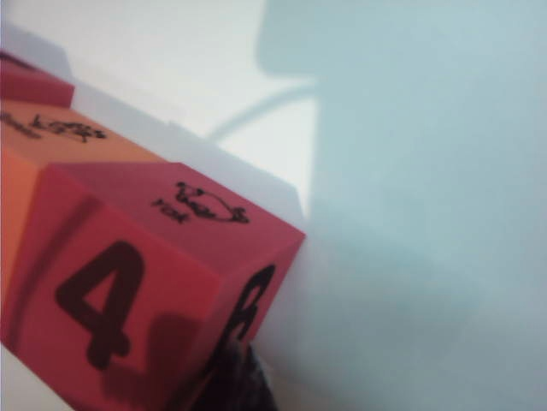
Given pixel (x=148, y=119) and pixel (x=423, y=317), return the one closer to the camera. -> Pixel (x=423, y=317).
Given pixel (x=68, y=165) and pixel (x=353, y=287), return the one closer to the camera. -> Pixel (x=68, y=165).
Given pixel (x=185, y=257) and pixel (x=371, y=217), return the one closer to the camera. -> Pixel (x=185, y=257).
